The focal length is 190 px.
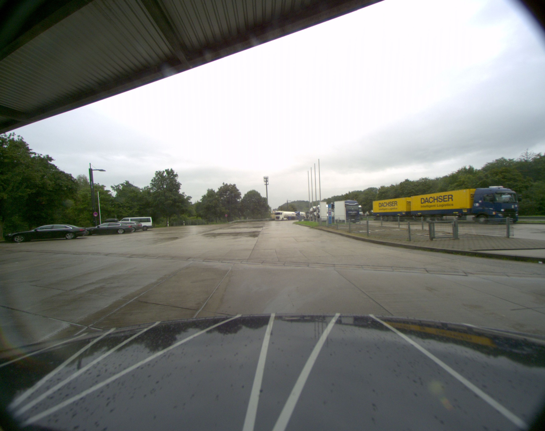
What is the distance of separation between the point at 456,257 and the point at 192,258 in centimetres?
972

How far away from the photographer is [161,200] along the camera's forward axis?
39792mm

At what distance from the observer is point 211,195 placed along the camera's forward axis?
182ft

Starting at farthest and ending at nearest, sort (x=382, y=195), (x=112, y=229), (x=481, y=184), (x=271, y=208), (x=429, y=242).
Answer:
1. (x=271, y=208)
2. (x=382, y=195)
3. (x=481, y=184)
4. (x=112, y=229)
5. (x=429, y=242)

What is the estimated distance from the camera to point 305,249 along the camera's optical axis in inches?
360

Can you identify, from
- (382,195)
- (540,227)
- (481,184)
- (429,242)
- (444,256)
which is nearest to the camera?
(444,256)

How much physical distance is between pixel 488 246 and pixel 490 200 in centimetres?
1859

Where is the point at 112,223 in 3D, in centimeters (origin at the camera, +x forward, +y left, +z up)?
(2226, 1873, -70)

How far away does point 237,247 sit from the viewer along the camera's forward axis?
10.3m

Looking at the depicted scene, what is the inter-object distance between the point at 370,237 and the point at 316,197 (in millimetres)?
20909

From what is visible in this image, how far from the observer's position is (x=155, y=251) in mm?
9698

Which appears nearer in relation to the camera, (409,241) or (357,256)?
(357,256)

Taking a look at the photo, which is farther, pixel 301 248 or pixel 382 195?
pixel 382 195

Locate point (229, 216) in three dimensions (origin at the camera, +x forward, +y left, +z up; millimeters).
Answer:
(59788, 13666, 270)

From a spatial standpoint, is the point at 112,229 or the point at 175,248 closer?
the point at 175,248

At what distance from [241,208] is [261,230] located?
40.0 m

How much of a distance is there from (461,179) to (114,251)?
5374cm

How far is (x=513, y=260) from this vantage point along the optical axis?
5656mm

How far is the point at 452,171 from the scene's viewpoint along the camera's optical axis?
41148 mm

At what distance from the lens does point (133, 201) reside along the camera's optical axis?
3987cm

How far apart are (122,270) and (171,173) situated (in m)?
44.0

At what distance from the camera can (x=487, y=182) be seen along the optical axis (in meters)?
34.4

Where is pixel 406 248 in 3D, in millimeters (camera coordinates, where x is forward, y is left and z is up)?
(8142, -5647, -1286)
